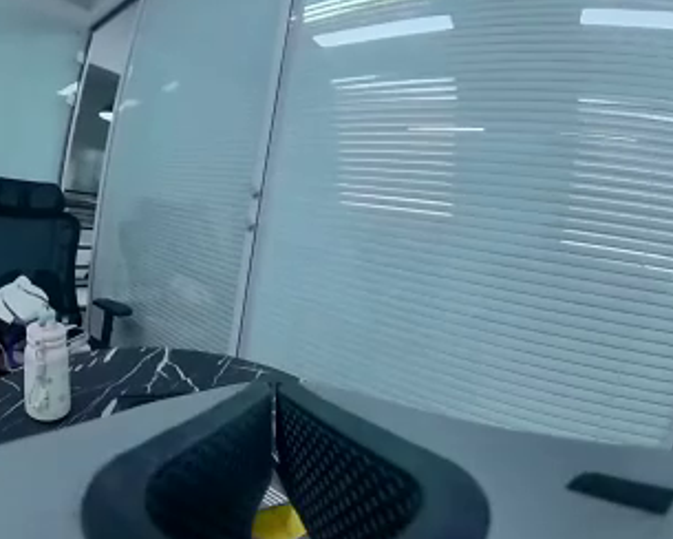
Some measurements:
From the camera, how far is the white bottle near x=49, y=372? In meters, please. 0.406
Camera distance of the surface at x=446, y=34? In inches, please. 26.2
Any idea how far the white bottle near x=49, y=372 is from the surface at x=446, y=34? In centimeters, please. 105.2
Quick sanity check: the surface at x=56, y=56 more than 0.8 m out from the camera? yep
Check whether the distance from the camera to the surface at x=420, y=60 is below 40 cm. nope
